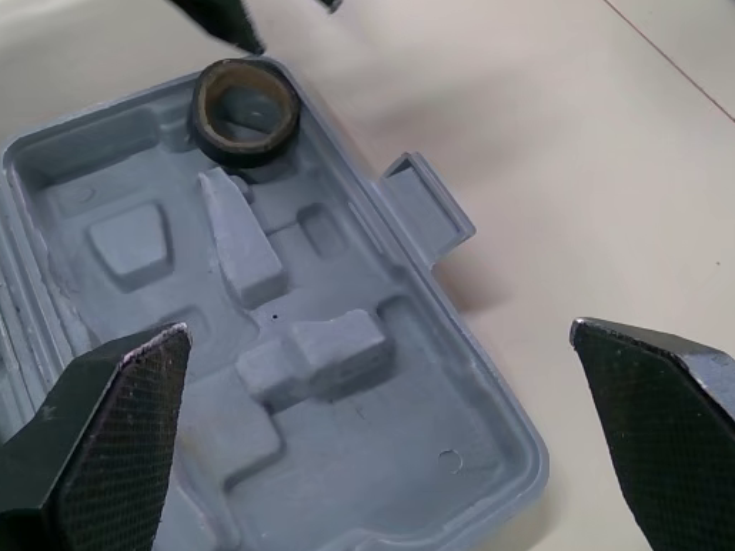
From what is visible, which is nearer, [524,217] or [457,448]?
[457,448]

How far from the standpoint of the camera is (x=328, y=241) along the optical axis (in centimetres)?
21.4

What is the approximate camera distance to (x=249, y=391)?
0.182 metres

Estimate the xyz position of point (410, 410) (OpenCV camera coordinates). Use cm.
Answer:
(1.4, 4.5, 18.8)

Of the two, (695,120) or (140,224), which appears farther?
(695,120)

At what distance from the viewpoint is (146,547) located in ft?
0.242

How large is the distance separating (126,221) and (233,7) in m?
0.087

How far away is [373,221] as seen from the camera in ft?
0.687

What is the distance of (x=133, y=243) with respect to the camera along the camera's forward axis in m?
0.205

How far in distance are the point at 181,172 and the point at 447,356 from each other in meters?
0.126

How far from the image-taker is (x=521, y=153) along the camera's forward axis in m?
0.251

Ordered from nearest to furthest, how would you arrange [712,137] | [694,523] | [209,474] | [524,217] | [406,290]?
1. [694,523]
2. [209,474]
3. [406,290]
4. [524,217]
5. [712,137]

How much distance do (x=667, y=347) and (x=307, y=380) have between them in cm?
12.2

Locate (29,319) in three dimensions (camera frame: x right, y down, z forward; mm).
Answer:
(-110, 14, 175)

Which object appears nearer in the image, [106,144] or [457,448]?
[457,448]

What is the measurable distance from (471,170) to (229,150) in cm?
10.1

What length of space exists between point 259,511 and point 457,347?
3.24 inches

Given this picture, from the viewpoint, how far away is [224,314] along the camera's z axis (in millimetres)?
198

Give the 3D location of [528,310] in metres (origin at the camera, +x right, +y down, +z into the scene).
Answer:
(0.060, 0.013, 0.213)

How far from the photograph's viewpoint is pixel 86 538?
0.191ft

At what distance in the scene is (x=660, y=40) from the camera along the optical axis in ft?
0.993

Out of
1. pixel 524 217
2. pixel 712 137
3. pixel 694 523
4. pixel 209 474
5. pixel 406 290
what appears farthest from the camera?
pixel 712 137
